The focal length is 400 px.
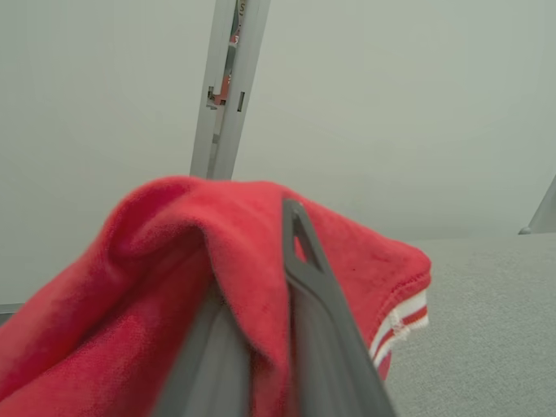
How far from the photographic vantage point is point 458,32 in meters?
0.773

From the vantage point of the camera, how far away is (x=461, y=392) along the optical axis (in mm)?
372

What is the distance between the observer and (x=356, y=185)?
865 millimetres

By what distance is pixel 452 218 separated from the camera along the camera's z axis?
1.049 meters

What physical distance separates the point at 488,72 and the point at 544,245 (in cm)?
37.4

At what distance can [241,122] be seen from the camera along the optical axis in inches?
27.37

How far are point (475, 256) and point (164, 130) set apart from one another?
54.3 centimetres

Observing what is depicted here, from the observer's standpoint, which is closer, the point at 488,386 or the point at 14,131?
the point at 488,386

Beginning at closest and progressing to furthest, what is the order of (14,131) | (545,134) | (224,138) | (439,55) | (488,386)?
(488,386) → (14,131) → (224,138) → (439,55) → (545,134)

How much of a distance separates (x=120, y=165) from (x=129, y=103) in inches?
4.18

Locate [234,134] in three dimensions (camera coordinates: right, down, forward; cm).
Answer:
(-7.8, -13.0, 70.2)

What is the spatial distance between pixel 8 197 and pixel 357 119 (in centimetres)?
62.8

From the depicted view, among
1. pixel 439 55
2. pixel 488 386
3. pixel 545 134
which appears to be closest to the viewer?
pixel 488 386

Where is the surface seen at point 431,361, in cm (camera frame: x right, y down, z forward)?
(14.8, 14.7, 40.3)

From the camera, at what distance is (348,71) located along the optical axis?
0.723 metres

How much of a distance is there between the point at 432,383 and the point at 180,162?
497mm

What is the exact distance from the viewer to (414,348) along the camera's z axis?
0.413m

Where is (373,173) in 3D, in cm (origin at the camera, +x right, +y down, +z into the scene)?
(20.5, -7.4, 86.9)

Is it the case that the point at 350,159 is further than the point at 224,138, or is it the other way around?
the point at 350,159

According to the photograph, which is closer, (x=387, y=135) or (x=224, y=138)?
(x=224, y=138)

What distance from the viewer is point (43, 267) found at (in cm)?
68.1

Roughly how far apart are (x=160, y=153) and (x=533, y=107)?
0.883 meters

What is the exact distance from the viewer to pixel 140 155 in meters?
0.653
